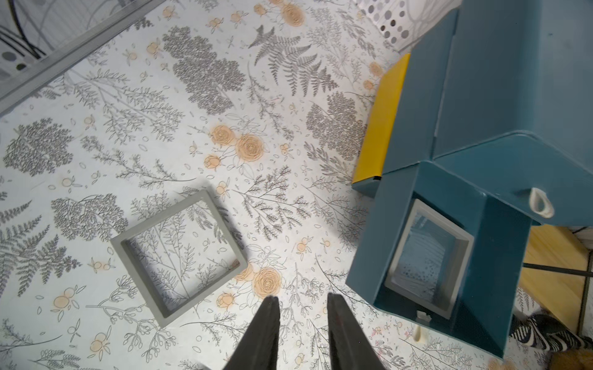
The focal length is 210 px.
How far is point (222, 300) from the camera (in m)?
0.269
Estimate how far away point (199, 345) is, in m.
0.254
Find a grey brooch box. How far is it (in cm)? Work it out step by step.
Position in the image: (165, 315)
Endpoints: (156, 214), (205, 297)
Size in the image = sqrt((205 - 156)^2 + (297 - 214)^2) = 96 px
Physical size: about 11.1 cm
Depth = focal length * physical size / size in the image = 210 * 11.1 / 96 = 24.3 cm
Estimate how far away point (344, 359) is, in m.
0.064
